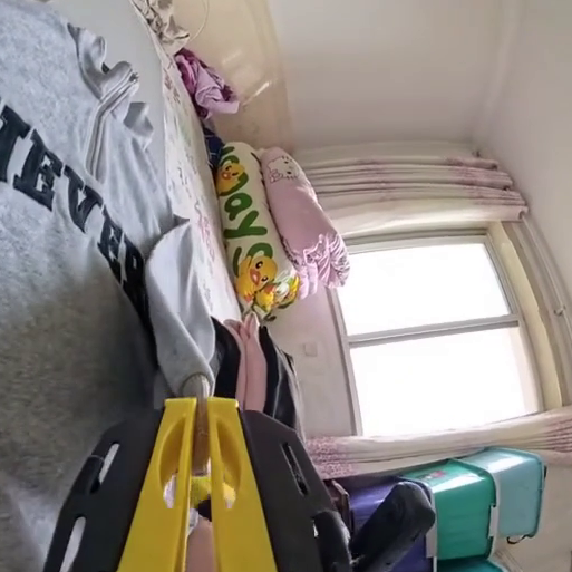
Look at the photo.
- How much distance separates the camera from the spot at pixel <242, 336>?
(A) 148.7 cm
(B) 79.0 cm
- B
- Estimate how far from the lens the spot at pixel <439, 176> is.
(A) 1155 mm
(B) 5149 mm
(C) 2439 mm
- C
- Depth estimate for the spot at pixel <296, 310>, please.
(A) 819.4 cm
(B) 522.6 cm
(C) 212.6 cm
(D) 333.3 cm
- C
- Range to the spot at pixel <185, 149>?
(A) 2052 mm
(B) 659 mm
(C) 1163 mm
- C
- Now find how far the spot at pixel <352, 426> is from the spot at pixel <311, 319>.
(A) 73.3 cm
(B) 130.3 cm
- A
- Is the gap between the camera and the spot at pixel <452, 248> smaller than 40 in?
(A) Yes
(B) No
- B
